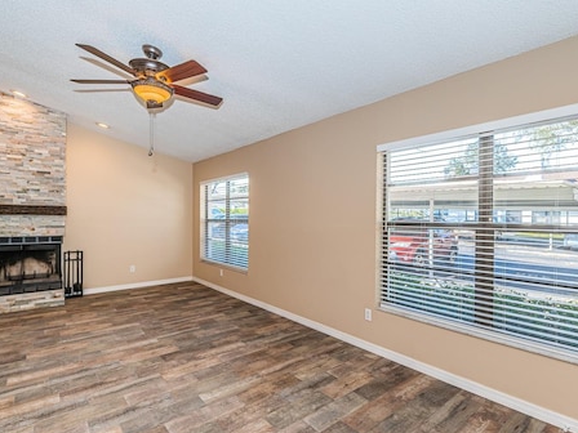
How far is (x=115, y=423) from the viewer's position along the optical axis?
84.3 inches

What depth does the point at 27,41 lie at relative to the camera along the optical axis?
322cm

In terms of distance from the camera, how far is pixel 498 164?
2.43m

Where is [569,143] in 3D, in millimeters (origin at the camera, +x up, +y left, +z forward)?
(501, -1950, 2106)

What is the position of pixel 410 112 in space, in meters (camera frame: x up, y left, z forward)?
(0.98, -1.17, 2.98)

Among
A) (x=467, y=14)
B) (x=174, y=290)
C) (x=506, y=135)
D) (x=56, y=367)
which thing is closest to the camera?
(x=467, y=14)

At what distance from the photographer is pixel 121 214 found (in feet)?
20.2

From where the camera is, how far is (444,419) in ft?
6.95

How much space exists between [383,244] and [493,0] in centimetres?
210

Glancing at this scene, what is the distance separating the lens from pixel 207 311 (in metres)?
4.71

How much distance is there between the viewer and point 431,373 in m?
2.70

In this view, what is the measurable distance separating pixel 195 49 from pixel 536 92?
2.69m

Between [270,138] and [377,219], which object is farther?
[270,138]

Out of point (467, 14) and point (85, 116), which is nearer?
point (467, 14)

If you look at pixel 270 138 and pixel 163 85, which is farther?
pixel 270 138

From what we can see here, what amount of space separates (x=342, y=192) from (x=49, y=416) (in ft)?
10.4

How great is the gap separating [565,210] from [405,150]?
1.38m

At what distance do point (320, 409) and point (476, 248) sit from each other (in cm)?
179

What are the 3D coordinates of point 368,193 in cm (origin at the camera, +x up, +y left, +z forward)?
(23, -86, 332)

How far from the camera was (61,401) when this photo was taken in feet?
7.91

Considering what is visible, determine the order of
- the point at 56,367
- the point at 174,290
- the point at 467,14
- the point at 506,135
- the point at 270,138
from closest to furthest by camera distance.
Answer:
the point at 467,14
the point at 506,135
the point at 56,367
the point at 270,138
the point at 174,290

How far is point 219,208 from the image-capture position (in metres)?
6.22

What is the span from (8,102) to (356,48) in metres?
5.25
